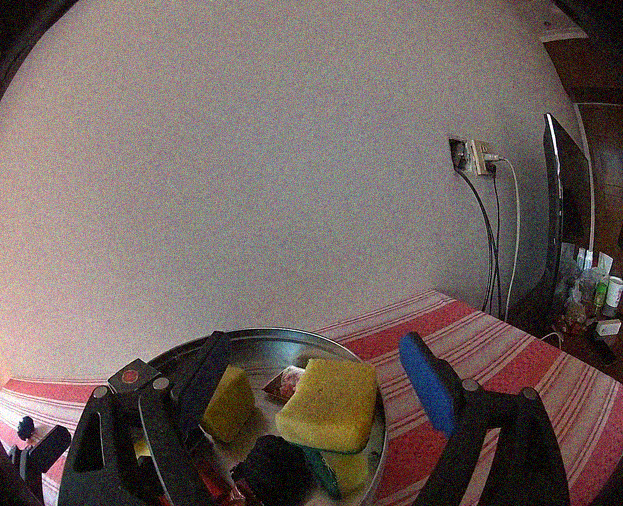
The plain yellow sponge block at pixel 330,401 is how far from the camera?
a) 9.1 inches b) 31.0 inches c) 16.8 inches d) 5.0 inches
d) 5.0 inches
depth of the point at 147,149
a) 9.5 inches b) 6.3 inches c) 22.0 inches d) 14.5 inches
a) 9.5 inches
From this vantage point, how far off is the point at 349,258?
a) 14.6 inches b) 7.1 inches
a) 14.6 inches
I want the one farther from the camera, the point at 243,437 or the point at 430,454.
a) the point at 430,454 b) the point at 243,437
b) the point at 243,437
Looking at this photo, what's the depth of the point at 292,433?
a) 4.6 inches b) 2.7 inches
a) 4.6 inches
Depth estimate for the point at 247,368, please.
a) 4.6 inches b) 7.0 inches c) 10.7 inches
c) 10.7 inches
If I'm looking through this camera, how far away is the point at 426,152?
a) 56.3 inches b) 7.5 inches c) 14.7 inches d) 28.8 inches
c) 14.7 inches
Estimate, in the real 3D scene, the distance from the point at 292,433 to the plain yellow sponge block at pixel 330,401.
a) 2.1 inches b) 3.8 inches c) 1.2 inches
c) 1.2 inches
